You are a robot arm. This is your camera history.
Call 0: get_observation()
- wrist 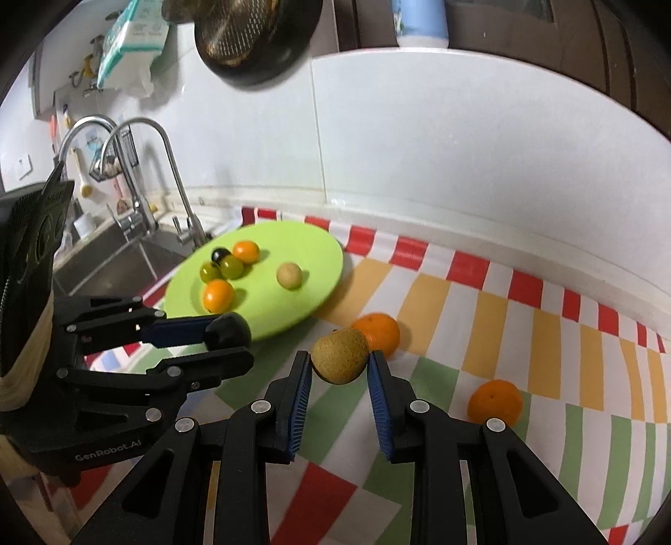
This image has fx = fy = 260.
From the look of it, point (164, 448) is 5.1 cm from the camera.
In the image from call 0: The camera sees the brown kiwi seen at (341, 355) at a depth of 11.0 cm.
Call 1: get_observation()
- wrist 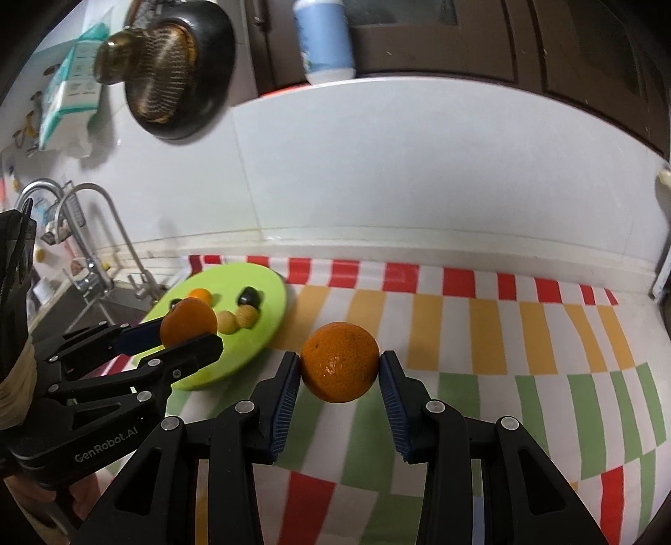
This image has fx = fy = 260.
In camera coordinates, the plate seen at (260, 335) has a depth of 25.7 cm.
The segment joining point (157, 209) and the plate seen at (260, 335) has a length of 35.4 cm.
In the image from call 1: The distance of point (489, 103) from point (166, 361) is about 34.6 cm.
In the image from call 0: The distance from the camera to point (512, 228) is 23.8 cm.
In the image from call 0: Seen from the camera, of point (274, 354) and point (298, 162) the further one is point (298, 162).
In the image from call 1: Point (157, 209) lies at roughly 38.5 cm from the camera.
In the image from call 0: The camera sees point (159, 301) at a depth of 28.3 cm.
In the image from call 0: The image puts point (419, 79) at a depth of 18.7 cm.
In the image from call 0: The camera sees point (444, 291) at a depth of 25.5 cm.
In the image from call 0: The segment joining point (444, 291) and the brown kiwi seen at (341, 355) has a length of 18.4 cm.
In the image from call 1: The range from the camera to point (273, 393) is 8.6 cm.
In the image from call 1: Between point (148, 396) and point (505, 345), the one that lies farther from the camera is point (505, 345).
